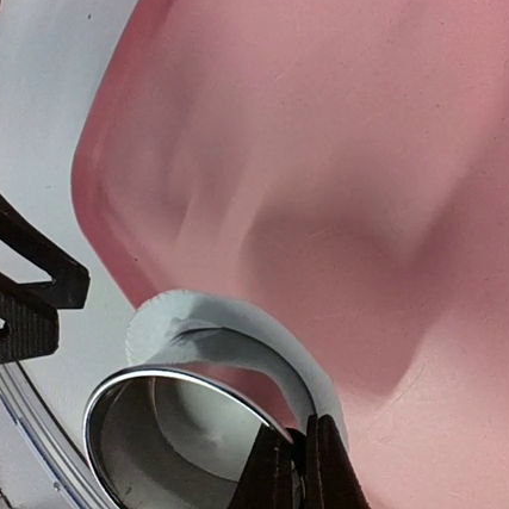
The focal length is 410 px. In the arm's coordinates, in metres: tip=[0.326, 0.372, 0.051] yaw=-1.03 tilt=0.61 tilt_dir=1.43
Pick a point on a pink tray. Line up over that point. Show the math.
Pink tray: at (416, 146)
Going straight down, the gripper lands at: (339, 403)
Error right in the picture ≈ 0.010 m
Error up in the picture ≈ 0.073 m
Picture right, in the arm's axes = (cos(yaw), sin(yaw)) = (cos(-1.03), sin(-1.03)) = (0.515, -0.857)
Picture up, in the arm's axes = (-sin(yaw), cos(yaw)) = (0.857, 0.515)
Move = error right × picture right + error up × picture up = 0.010 × (0.515, -0.857) + 0.073 × (0.857, 0.515) = (0.068, 0.029) m
Goal = tip + move = (0.326, 0.372) + (0.068, 0.029) = (0.394, 0.401) m
Distance to move = √(0.068² + 0.029²) = 0.074 m
Lined up already (within 0.02 m)? 0.074 ≥ 0.02, so no
